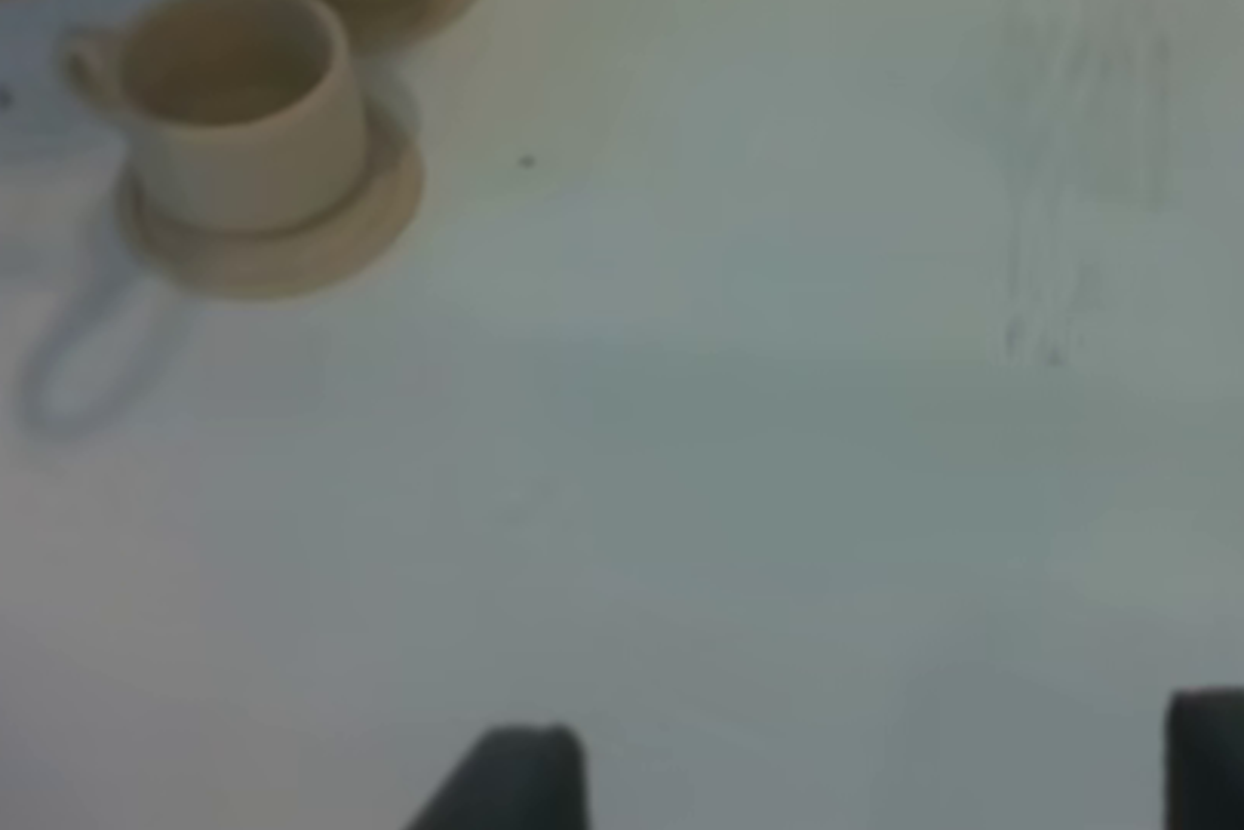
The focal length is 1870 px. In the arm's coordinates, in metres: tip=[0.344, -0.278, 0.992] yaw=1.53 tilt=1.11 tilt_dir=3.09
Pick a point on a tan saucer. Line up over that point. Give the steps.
Tan saucer: at (247, 268)
Where the gripper would land: below the picture
Offset right in the picture: about -0.120 m
Offset up in the picture: about 0.257 m
Picture right, in the arm's axes = (cos(yaw), sin(yaw)) = (cos(1.53), sin(1.53)) = (0.041, 0.999)
Picture up, in the arm's axes = (-sin(yaw), cos(yaw)) = (-0.999, 0.041)
Move = offset right * picture right + offset up * picture up = -0.120 * (0.041, 0.999) + 0.257 * (-0.999, 0.041) = (-0.262, -0.109) m
New position = tip + move = (0.344, -0.278) + (-0.262, -0.109) = (0.082, -0.387) m
Distance to move = sqrt((-0.262)^2 + (-0.109)^2) = 0.284 m
Lined up before the move (within 0.02 m)? 0.284 >= 0.02, so no
